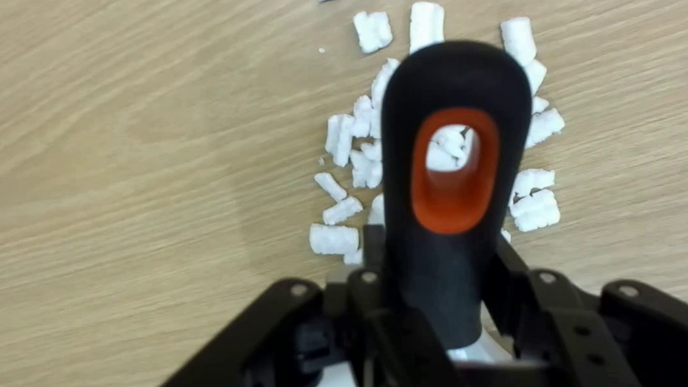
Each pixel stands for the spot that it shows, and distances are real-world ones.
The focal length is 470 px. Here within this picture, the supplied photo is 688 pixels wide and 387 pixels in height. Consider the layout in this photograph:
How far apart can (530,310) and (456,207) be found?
0.033 m

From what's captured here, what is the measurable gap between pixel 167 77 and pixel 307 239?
0.150 m

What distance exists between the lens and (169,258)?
0.381 metres

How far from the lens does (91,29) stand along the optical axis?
0.313 metres

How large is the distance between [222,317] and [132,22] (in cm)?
23.6

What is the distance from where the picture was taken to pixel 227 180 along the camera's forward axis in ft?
1.133

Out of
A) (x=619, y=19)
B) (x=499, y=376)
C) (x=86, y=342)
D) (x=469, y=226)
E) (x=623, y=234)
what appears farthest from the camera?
(x=86, y=342)

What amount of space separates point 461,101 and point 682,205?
278 mm

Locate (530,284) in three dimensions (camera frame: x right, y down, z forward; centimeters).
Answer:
(4.9, 2.4, 12.4)

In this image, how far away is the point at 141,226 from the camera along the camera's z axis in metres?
0.371

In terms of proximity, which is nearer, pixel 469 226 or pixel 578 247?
pixel 469 226

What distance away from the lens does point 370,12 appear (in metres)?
0.288

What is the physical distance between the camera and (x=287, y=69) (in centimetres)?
30.7

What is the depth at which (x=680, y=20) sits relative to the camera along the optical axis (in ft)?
0.881

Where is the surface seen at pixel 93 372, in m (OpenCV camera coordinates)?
(-0.236, 0.169, 0.442)

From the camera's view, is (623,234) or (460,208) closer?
(460,208)

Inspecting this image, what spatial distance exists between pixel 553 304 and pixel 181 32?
28.0 cm

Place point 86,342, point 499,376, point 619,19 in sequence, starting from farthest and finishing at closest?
point 86,342 → point 619,19 → point 499,376

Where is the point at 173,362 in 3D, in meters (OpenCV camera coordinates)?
(-0.155, 0.153, 0.425)

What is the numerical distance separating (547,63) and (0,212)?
1.379 feet

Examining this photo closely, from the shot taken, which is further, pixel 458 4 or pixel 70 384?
pixel 70 384

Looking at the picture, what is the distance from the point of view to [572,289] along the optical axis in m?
0.122

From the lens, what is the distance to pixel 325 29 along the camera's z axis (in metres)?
0.295
